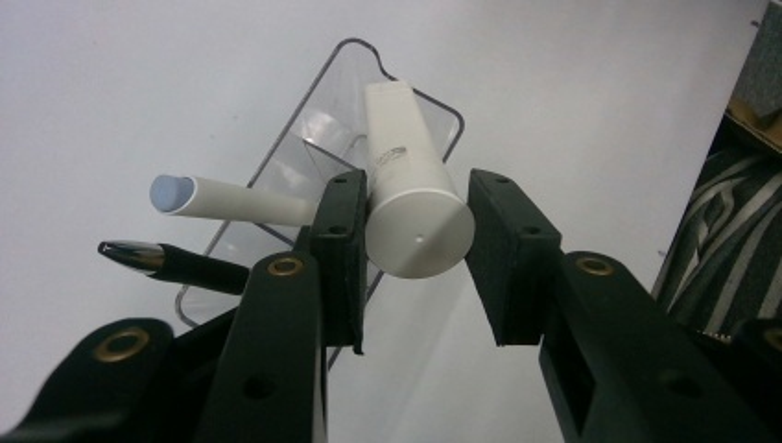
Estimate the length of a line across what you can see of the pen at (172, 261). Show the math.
True size ≈ 1.1 cm
Opposite edges: (168, 280), (176, 246)
Size in the image = √((176 − 168)² + (280 − 246)²) = 35 px
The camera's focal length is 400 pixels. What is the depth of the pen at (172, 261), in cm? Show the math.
Depth = focal length × true size / size in the image = 400 × 1.1 / 35 = 12.6 cm
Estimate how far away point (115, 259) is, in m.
0.112
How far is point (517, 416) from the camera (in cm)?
23.7
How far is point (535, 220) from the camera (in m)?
0.071
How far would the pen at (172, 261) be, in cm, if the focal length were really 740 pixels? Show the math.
Depth = focal length × true size / size in the image = 740 × 1.1 / 35 = 23.3 cm
